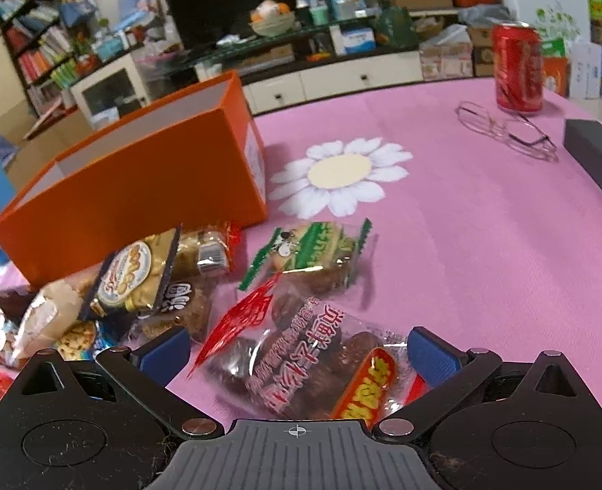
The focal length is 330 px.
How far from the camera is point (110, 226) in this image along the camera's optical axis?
25.2 centimetres

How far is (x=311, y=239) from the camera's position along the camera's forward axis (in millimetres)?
211

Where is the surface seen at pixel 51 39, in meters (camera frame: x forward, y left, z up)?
(1.400, 1.618, 1.343)

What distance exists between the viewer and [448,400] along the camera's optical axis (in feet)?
0.208

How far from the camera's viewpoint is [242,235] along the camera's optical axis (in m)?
0.267

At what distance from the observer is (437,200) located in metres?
0.240

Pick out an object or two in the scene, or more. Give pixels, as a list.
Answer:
- clear date packet [308,365]

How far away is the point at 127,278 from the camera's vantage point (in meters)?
0.198

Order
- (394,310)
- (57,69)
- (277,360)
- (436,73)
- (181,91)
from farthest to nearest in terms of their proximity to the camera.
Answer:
(57,69) > (436,73) > (181,91) > (394,310) > (277,360)

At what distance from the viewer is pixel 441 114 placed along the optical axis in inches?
14.03

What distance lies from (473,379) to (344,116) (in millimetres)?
397

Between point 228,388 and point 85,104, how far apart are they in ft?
6.790

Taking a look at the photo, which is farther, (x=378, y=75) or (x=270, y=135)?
(x=378, y=75)

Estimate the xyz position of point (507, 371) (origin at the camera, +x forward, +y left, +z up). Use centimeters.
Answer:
(7.4, -5.7, -3.5)

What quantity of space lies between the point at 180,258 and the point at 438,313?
168 mm

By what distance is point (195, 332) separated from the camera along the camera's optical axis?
0.611ft

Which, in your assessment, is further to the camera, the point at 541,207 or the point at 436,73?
the point at 436,73

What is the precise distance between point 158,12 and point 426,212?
2.215 m
